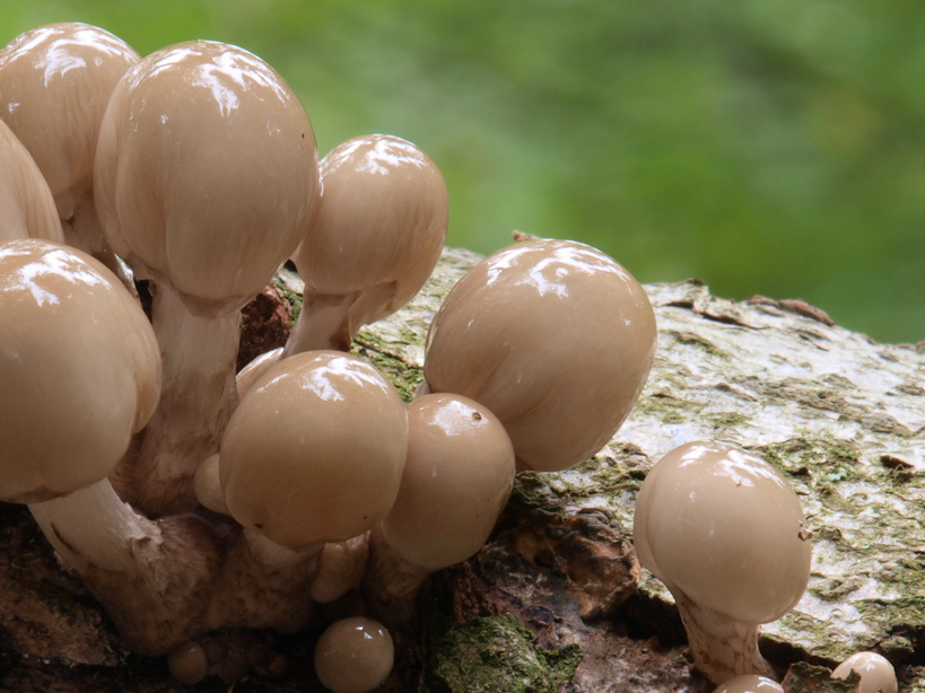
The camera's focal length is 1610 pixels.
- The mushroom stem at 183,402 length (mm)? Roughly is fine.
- 23 mm
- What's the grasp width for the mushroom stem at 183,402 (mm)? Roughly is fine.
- 8 mm
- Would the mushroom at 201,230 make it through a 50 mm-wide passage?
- yes
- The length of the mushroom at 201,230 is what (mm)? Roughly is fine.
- 44 mm
